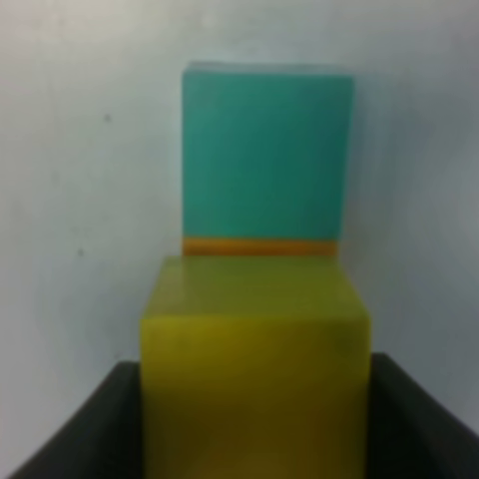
Depth comparison between the yellow cube seen at (254, 378) and the orange cube seen at (258, 245): which is farther?
Answer:
orange cube
Test: the teal cube seen at (264, 150) width greater than 7 cm?
Answer:
No.
distance camera the teal cube seen at (264, 150)
Use centimetres.
Answer:
16.2
